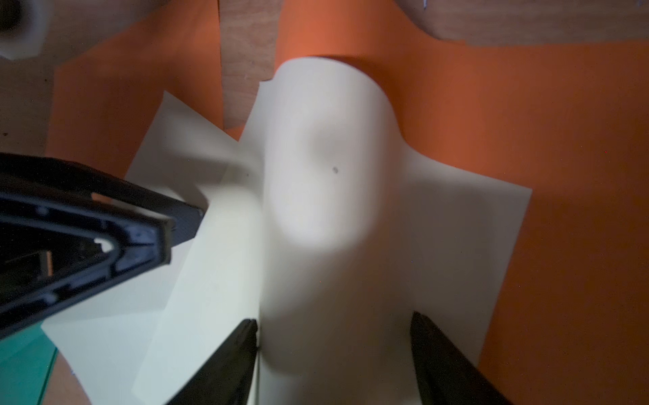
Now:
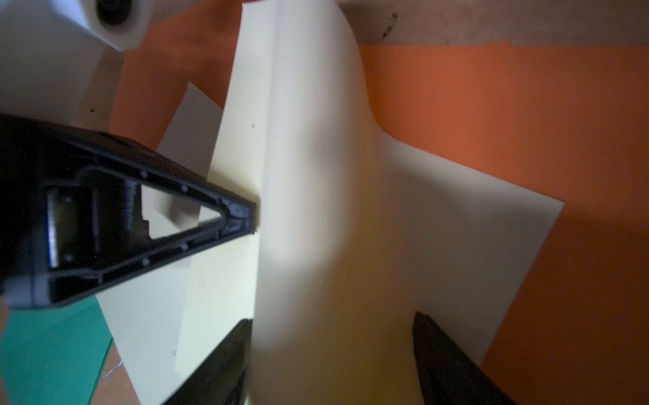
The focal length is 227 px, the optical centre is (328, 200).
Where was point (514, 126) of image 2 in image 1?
[414, 125]
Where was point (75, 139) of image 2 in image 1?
moved
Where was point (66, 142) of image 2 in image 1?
moved
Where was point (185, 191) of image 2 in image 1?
moved
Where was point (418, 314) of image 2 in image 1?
on the gripper
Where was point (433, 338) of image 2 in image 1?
on the gripper
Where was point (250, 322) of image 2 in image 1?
on the gripper
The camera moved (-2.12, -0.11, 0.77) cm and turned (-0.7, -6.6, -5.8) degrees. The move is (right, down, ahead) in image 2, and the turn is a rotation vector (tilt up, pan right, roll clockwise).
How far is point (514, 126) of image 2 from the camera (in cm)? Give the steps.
Same point in image 1: (414, 125)
Lens distortion: small
Without the rotation = (414, 125) rotated by (0.7, 6.6, 5.8) degrees = (454, 129)
Disparity in x = 454 - 514 = -60 px
Pixels from centre = 454 - 328 = 126 px
Depth = (focal length · move right - pixels from centre · move ahead) / disparity = (227 · (-2.12) - 126 · 0.77) / (-60) = (-481.24 - 97.02) / (-60) = -578.26 / (-60) = 9.6 cm
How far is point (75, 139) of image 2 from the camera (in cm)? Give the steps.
Same point in image 1: it moved, so can't triangulate
Depth ≈ 7.9 cm
